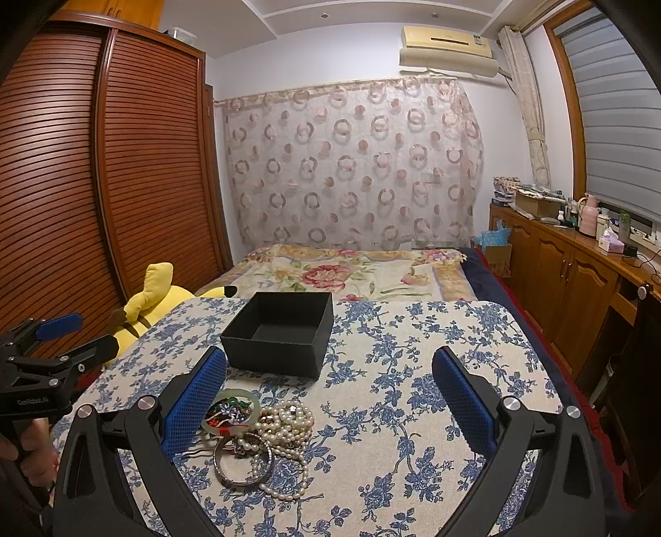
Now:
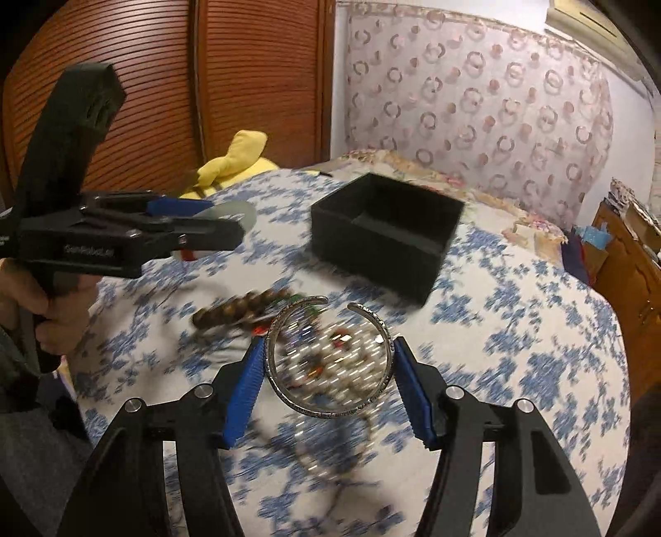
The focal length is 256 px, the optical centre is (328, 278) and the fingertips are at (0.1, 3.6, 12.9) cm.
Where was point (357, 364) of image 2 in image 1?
[280, 429]
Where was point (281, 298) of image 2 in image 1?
[221, 402]
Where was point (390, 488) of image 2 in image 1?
[331, 496]
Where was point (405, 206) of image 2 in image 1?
[289, 311]
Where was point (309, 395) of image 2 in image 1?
[257, 455]
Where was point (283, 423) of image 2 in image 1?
[248, 477]
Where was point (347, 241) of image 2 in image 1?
[250, 354]
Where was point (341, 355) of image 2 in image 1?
[269, 427]
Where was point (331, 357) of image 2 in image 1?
[263, 429]
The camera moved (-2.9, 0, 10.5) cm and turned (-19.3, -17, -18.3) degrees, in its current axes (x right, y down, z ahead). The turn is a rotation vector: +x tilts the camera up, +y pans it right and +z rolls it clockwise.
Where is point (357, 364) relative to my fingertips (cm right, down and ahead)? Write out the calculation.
Match in image 1: (280, 429)
Lens distortion: too large to triangulate
Depth ≈ 12.6 cm
Right of the camera ≈ 1.5 cm
Down from the camera ≈ 4.4 cm
Offset = (right, down, depth) − fingertips = (1.5, 4.4, 12.6) − (0.1, 3.6, 12.9) = (1.4, 0.8, -0.3) cm
If I closed now, would that point be between the fingertips? yes
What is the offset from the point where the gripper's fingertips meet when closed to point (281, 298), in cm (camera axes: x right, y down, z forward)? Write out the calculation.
Match in image 1: (221, 402)
Lens distortion: too large to triangulate
Depth ≈ 20.6 cm
Right of the camera = (x − centre x) × depth / focal length = (281 − 328) × 20.6 / 256 = -3.8 cm
Down from the camera = (y − centre y) × depth / focal length = (298 − 278) × 20.6 / 256 = 1.6 cm
Offset = (right, down, depth) − fingertips = (-3.8, 1.6, 20.6) − (0.1, 3.6, 12.9) = (-3.9, -2.0, 7.7) cm
If I closed now, would that point be between the fingertips? no
